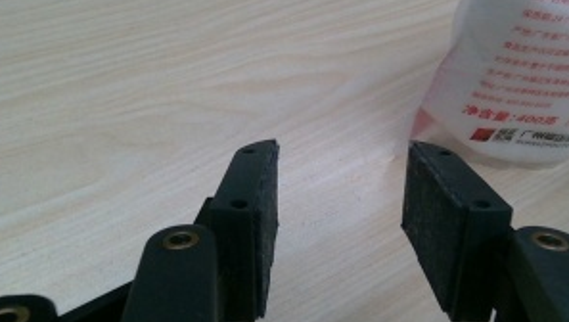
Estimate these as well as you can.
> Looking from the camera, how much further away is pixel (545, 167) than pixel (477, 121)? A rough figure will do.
1 inch.
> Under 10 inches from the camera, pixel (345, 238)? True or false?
True.
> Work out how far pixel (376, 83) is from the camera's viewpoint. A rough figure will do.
8 inches.
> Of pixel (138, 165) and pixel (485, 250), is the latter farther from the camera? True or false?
False.
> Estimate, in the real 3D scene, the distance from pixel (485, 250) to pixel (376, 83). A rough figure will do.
6 inches.
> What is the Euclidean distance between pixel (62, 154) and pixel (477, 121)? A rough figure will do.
7 inches.
